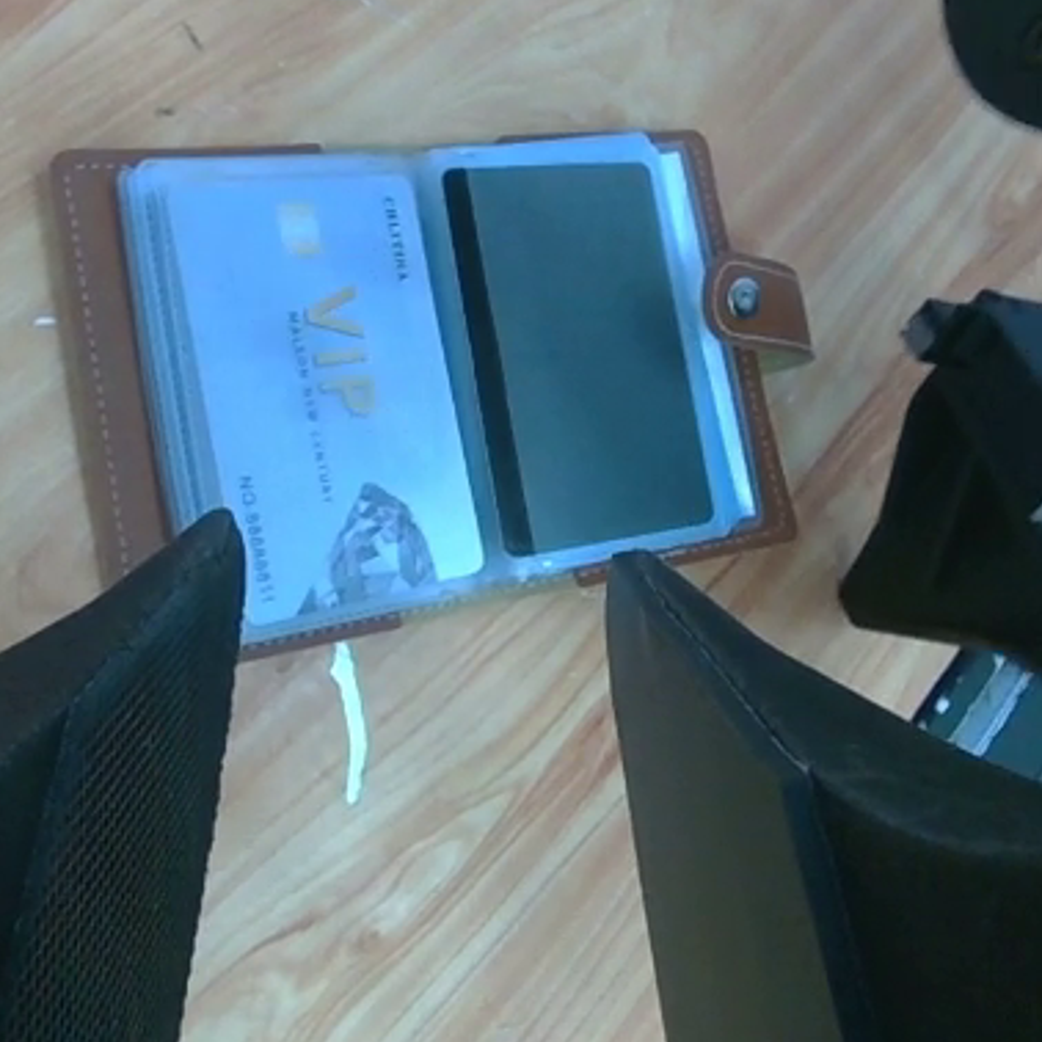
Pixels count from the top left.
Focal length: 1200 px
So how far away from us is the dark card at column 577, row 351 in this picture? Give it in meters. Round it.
0.26 meters
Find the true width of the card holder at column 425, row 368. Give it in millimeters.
96 millimeters
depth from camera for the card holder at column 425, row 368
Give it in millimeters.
249 millimeters
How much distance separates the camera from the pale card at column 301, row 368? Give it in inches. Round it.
9 inches
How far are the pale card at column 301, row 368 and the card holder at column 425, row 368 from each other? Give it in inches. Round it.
1 inch
